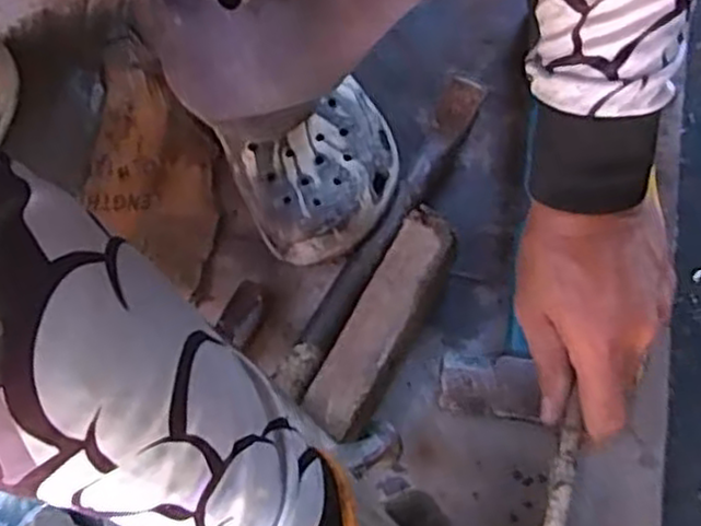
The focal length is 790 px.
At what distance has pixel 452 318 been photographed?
0.546m

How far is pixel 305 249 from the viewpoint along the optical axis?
0.519 meters

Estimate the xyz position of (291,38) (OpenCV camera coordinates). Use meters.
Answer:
(-0.025, -0.094, 0.334)

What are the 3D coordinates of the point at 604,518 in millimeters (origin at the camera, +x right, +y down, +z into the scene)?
(165, 167, 514)

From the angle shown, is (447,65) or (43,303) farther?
(447,65)

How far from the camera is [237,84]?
15.94 inches

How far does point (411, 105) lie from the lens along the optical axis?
0.590 m

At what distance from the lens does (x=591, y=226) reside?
1.369 feet

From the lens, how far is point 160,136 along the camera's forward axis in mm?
603

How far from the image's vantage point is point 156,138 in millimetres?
603

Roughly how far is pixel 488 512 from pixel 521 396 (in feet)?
0.280

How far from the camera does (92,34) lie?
63.7 centimetres

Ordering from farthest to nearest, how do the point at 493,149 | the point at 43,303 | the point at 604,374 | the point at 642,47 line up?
the point at 493,149
the point at 604,374
the point at 642,47
the point at 43,303

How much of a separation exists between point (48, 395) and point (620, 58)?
0.292 meters

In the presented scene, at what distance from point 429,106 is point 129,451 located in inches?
15.56

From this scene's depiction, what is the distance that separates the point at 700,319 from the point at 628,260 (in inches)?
6.76

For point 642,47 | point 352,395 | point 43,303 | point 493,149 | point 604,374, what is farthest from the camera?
point 493,149

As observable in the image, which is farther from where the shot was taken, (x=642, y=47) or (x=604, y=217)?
(x=604, y=217)

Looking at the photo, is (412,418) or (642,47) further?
(412,418)

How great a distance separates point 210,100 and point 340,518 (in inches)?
9.47

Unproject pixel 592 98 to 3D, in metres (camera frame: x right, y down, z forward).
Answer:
(0.117, -0.079, 0.382)

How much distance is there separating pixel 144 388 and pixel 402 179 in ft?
1.060

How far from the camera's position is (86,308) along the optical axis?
25.0 cm
